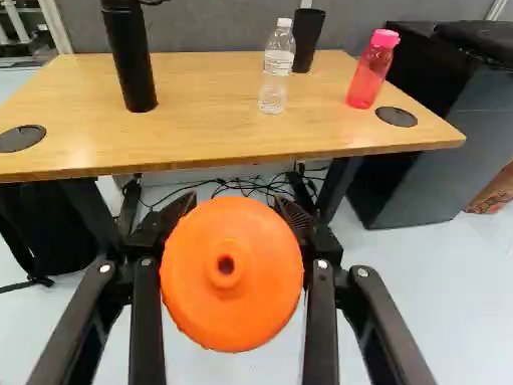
**Rotate the picture so its left edge becomes the top. Is the black bottle at (120, 2) now above or below the black cup?**
above

**After a horizontal flip of the picture, would the black bottle at (120, 2) sit further to the left or right than the pink bottle at (375, 60)?**
right

**Is `depth(the black cup) - depth(the black bottle at (120, 2))` positive or negative?**
positive

